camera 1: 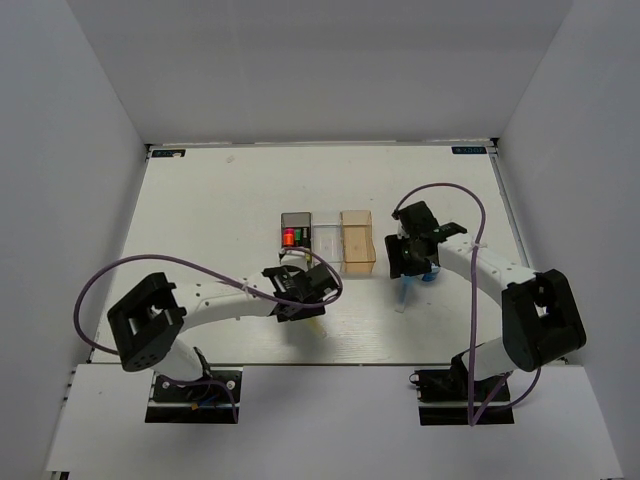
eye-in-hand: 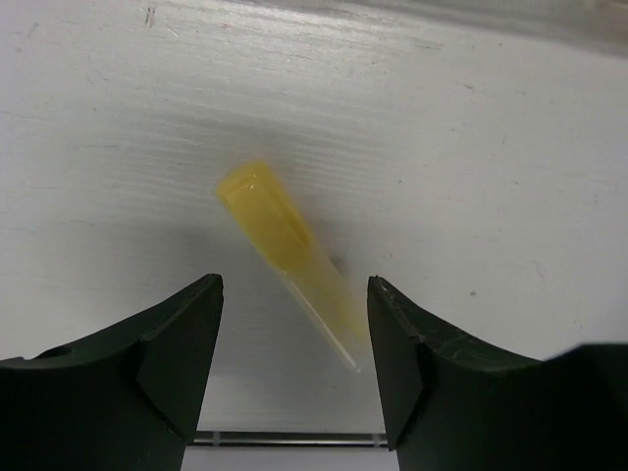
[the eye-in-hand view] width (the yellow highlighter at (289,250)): 2.1 centimeters
